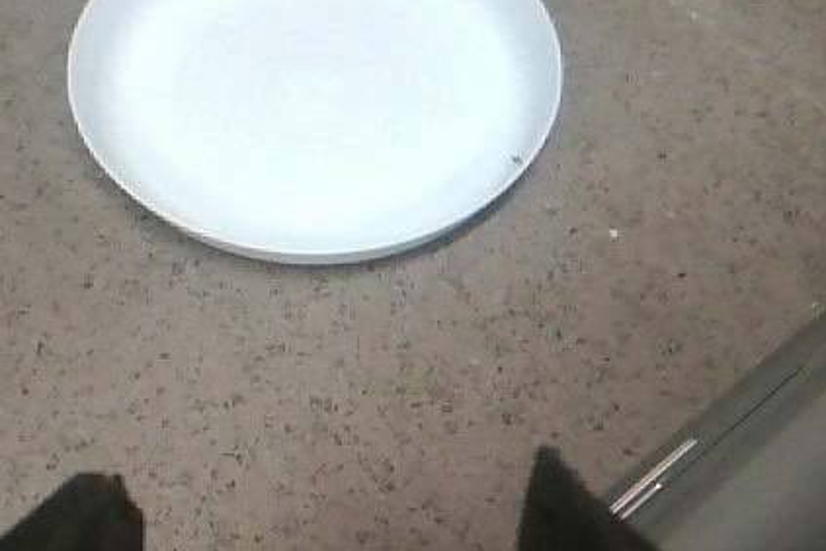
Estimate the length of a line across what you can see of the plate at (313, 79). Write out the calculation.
Physical span ~ 18.3 cm
Opposite edges: (69, 81), (561, 81)
Span in pixels = 561 - 69 = 492 px
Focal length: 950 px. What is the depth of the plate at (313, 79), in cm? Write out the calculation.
Depth = focal length * physical span / span in pixels = 950 * 18.3 / 492 = 35.3 cm
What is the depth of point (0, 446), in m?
0.302
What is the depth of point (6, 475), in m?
0.297
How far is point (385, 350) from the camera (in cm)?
31.9
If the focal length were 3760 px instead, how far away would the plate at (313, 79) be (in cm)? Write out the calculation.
Depth = focal length * physical span / span in pixels = 3760 * 18.3 / 492 = 139.9 cm
